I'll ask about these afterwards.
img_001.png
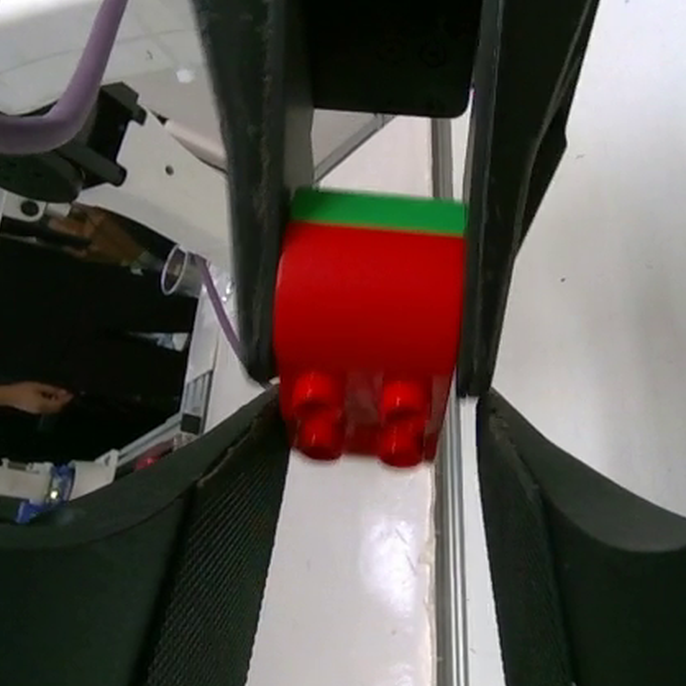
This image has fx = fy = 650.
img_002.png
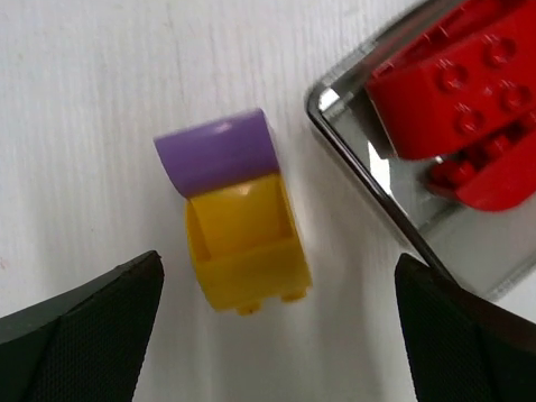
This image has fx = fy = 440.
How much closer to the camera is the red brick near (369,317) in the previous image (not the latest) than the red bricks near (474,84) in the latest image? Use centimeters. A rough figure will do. 3 cm
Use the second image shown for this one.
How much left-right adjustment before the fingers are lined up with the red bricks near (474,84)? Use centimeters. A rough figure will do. right 6 cm
